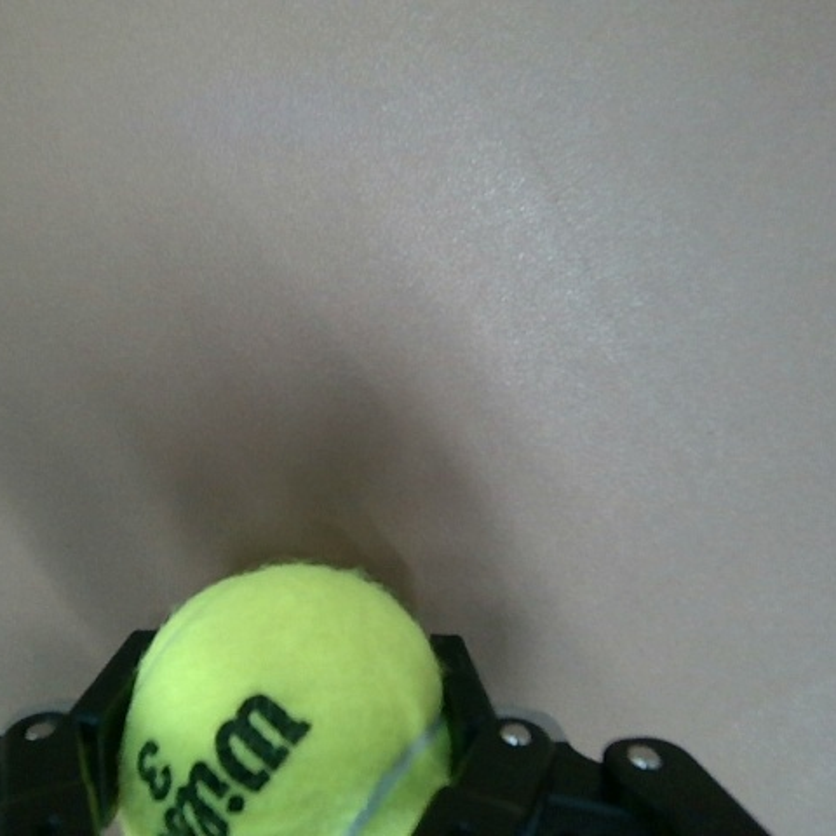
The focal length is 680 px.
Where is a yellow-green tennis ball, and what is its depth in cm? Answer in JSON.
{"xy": [284, 713], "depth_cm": 11.1}
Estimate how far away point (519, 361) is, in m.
0.154
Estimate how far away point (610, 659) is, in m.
0.161
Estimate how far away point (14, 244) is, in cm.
15.7
